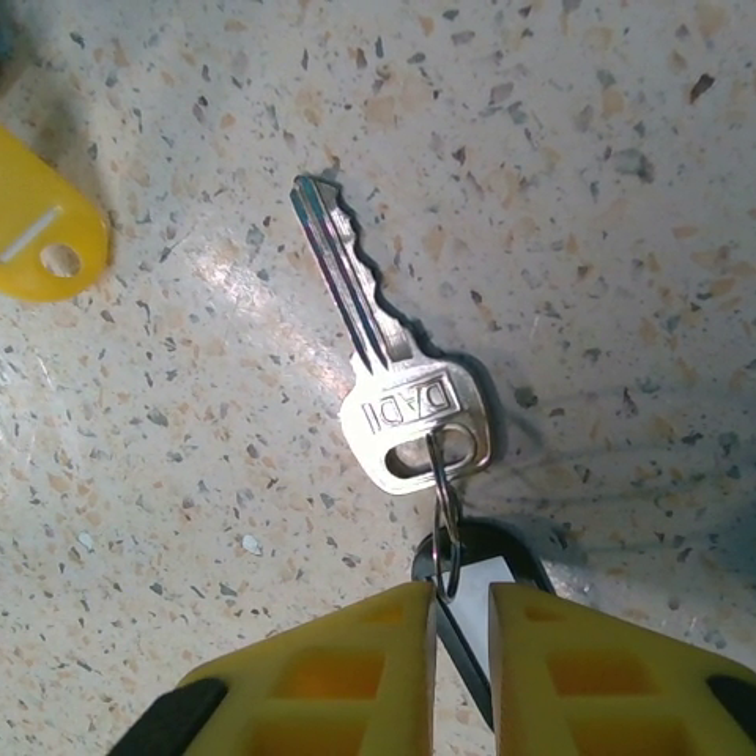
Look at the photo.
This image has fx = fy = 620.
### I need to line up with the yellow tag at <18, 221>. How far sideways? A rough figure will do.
left 7 centimeters

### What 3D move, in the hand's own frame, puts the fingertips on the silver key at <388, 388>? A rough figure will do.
left 1 centimeter, up 3 centimeters, forward 2 centimeters

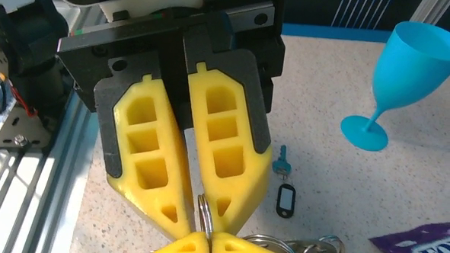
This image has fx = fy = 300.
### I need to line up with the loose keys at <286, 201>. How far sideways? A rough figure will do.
right 10 centimeters

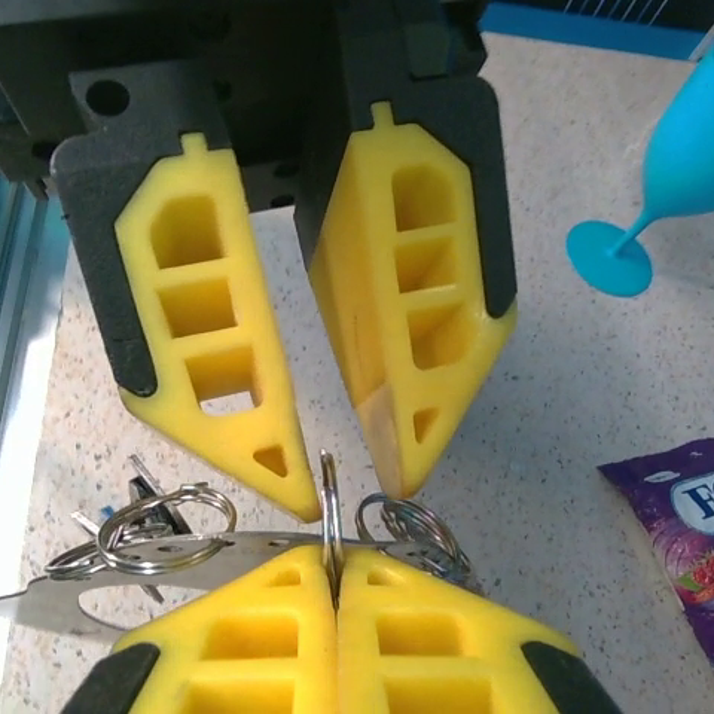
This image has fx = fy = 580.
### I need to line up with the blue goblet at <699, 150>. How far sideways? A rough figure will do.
right 21 centimeters

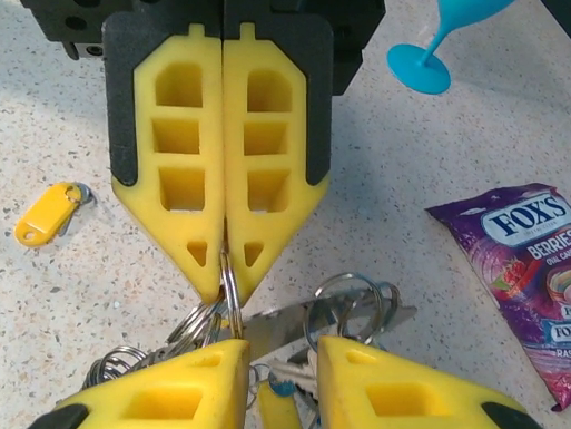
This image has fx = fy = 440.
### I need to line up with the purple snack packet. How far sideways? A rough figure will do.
right 19 centimeters

